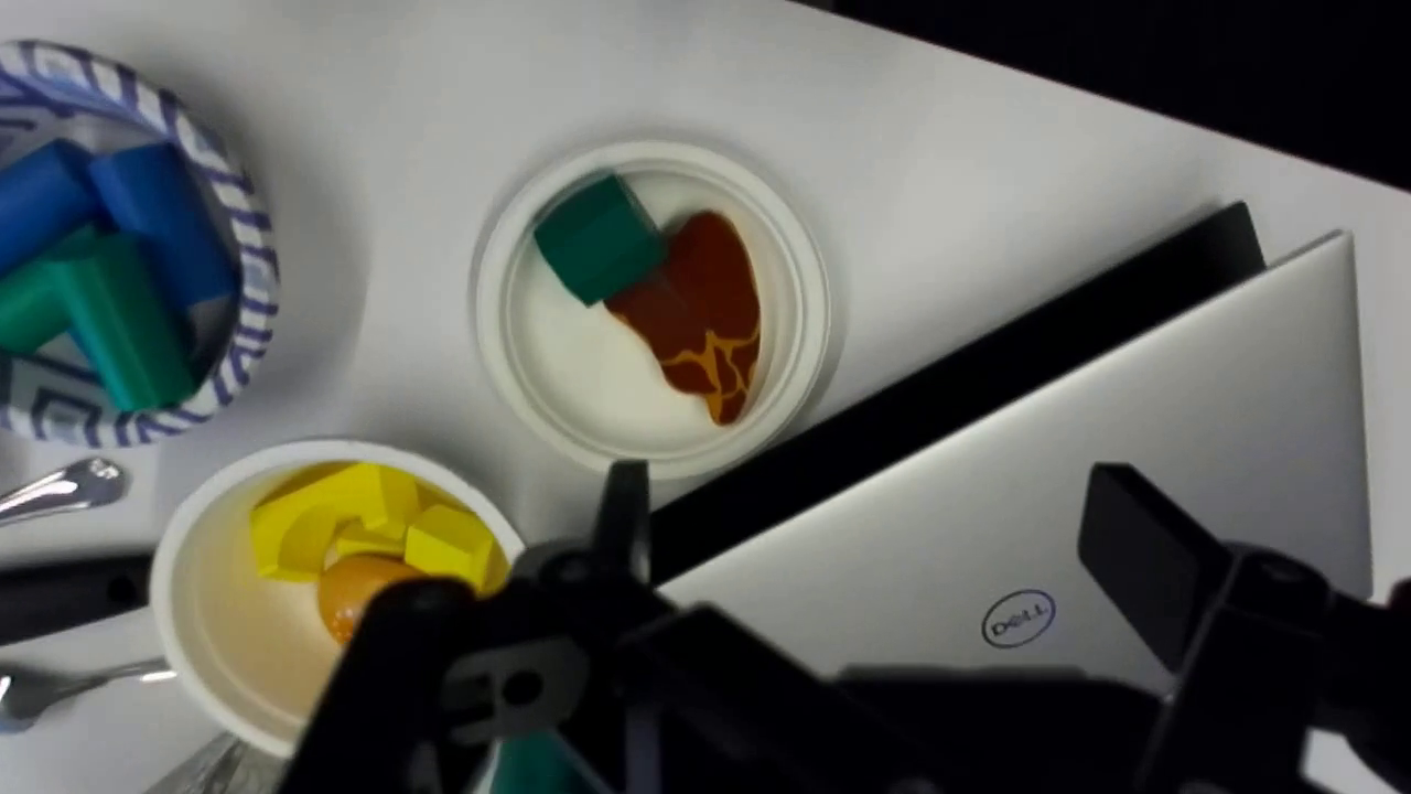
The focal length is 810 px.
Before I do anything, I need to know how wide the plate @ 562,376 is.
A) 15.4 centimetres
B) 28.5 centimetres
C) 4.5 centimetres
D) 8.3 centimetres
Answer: A) 15.4 centimetres
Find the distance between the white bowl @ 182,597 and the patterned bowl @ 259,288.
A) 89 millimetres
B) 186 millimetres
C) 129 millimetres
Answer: C) 129 millimetres
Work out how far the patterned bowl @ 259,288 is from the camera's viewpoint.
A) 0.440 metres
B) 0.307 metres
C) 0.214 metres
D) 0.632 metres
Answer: B) 0.307 metres
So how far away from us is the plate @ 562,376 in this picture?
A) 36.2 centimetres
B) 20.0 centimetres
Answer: A) 36.2 centimetres
